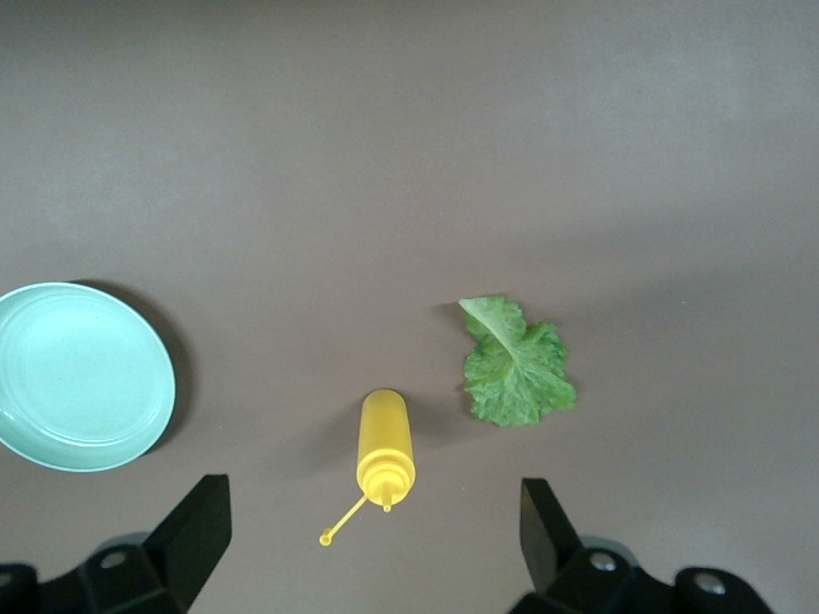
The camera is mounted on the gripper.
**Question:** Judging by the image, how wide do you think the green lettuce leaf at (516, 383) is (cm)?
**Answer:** Best guess: 10.9 cm.

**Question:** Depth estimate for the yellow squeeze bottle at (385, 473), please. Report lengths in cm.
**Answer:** 38.7 cm or so.

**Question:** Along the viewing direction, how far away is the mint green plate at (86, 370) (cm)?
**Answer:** Around 50.2 cm.

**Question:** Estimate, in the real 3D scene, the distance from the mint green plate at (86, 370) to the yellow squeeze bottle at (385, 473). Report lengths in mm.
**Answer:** 340 mm

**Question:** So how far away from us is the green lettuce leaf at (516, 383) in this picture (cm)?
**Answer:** 52.0 cm from the camera.

